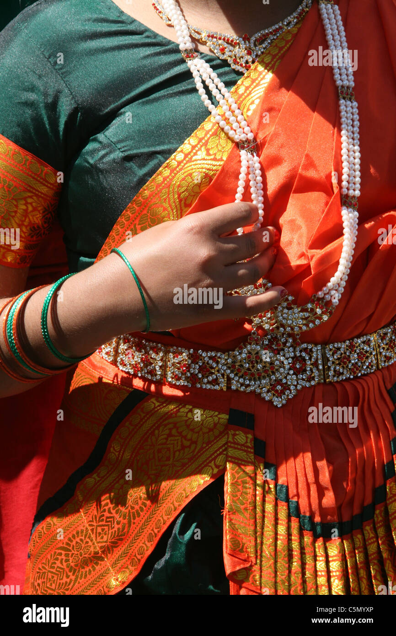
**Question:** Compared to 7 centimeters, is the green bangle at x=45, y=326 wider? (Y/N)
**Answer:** N

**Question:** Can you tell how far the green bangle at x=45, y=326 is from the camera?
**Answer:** 64.2 centimeters

